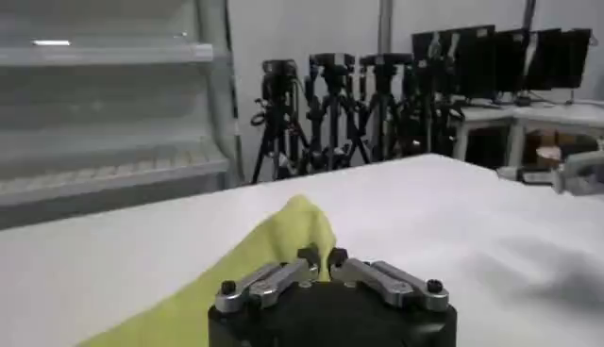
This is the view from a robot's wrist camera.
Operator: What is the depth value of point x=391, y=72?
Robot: 141.8 cm
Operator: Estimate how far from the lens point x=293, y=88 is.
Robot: 110.7 cm
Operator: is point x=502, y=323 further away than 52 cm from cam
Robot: no
